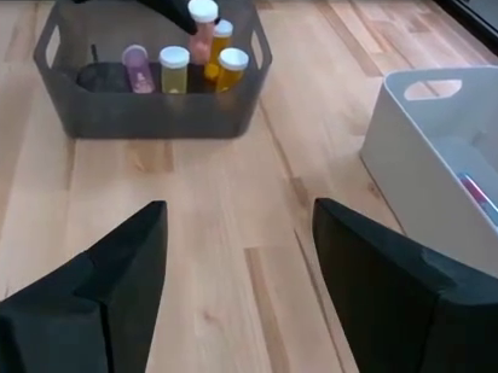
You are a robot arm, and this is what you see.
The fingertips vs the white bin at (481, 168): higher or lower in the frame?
lower
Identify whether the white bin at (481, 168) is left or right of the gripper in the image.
right
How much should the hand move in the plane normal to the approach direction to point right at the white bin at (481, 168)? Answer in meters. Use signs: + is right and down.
0.241, 0.086
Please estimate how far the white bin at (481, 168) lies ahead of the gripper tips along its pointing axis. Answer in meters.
0.242
